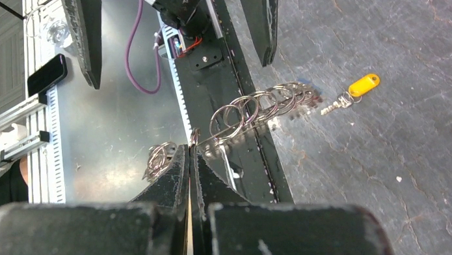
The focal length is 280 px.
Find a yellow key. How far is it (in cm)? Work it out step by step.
Pixel: (369, 81)
Edge pixels: (350, 94), (378, 76)
Size in pixels = sqrt((378 - 350)^2 + (94 - 76)^2) = 33 px
True size: about 5.0 cm
Depth = focal length * true size / size in pixels = 280 * 5.0 / 33 = 42.4 cm
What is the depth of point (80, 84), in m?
0.718
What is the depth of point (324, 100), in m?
0.463
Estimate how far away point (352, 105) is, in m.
0.443
